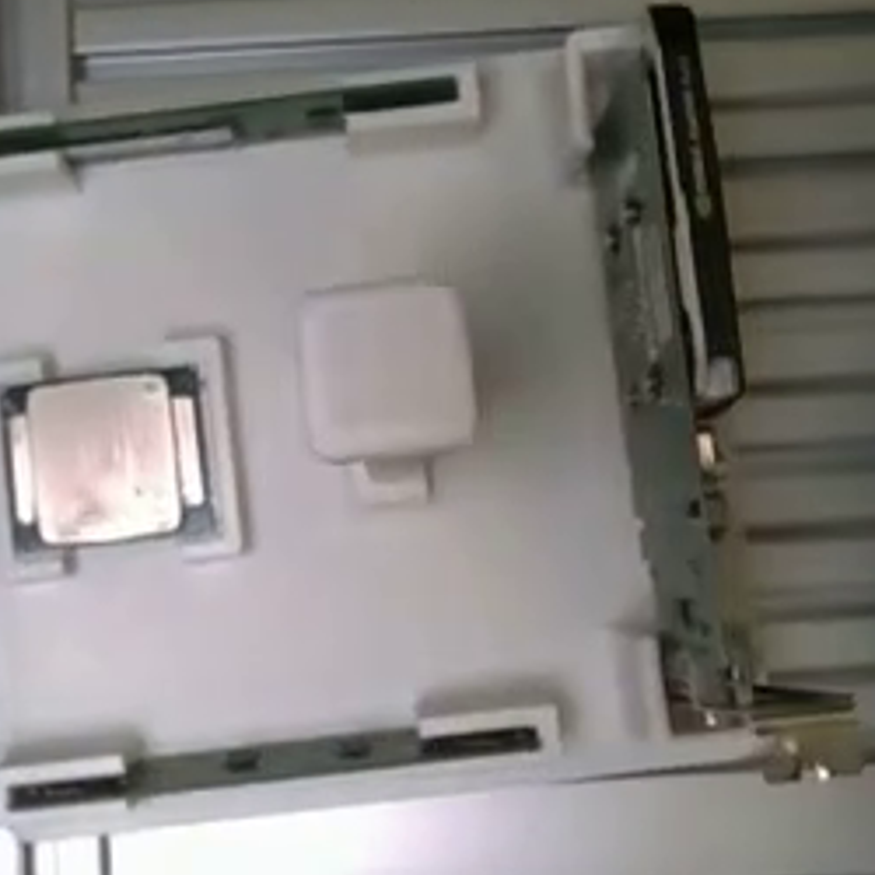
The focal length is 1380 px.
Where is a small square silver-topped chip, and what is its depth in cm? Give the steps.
Position in the image: (99, 463)
Endpoints: (11, 466), (178, 455)
Size in the image = sqrt((178 - 11)^2 + (466 - 455)^2) = 167 px
Actual size ≈ 4.4 cm
Depth = focal length * actual size / size in the image = 1380 * 4.4 / 167 = 36.4 cm
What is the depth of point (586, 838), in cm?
37.2
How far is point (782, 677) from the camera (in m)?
0.377
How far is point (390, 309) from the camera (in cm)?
22.9
